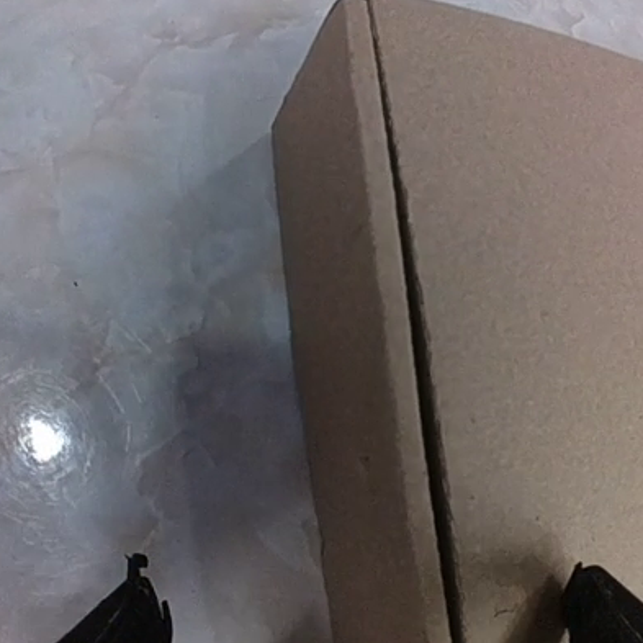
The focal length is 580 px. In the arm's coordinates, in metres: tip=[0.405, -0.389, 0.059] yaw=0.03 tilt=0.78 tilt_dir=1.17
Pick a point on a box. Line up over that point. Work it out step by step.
Box: at (581, 280)
Where the gripper would land: (290, 560)
Gap right in the image ≈ 0.044 m
Gap up in the image ≈ 0.060 m
Image right, in the arm's axes = (cos(yaw), sin(yaw)) = (cos(0.03), sin(0.03)) = (1.000, 0.030)
Image up, in the arm's axes = (-sin(yaw), cos(yaw)) = (-0.030, 1.000)
Move = gap right × image right + gap up × image up = 0.044 × (1.000, 0.030) + 0.060 × (-0.030, 1.000) = (0.042, 0.061) m
Target = tip + move = (0.405, -0.389) + (0.042, 0.061) = (0.447, -0.328) m
Distance to move = √(0.042² + 0.061²) = 0.074 m
Lined up before moving (within 0.02 m)? 0.074 ≥ 0.02, so no
